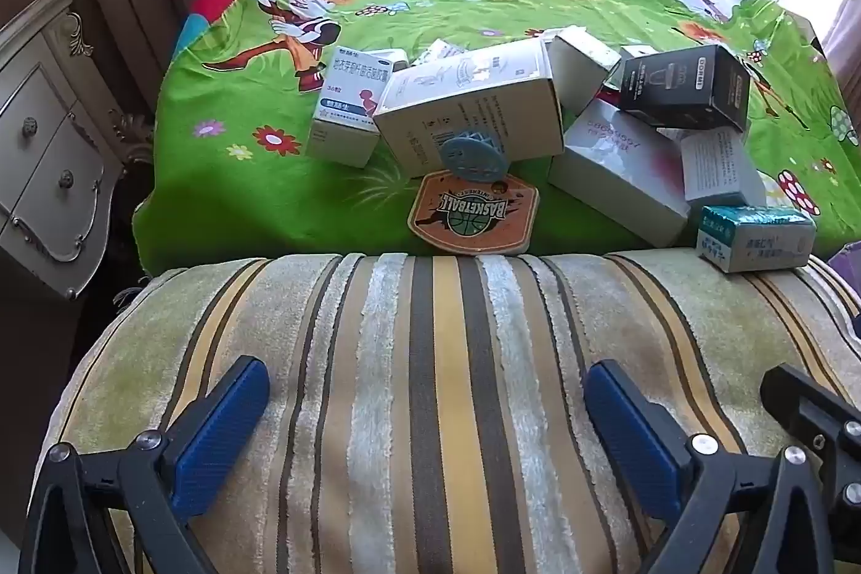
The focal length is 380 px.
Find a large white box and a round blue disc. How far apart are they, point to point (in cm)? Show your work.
Large white box: at (473, 106), depth ≈ 18.3 cm
Round blue disc: at (473, 153), depth ≈ 18.4 cm
Gap in the image plane ≈ 2.4 cm
Depth gap = 18.4 - 18.3 = 0.1 cm
Straight-line distance = √(gap in the image plane² + depth gap²) = √(2.4² + 0.1²) = 2.4 cm
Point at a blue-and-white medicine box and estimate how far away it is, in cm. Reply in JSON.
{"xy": [350, 105], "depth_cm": 20.6}
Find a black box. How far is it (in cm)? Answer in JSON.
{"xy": [689, 88], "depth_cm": 15.4}
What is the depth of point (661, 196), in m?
0.181
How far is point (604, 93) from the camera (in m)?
0.234
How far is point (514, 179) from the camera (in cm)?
20.0
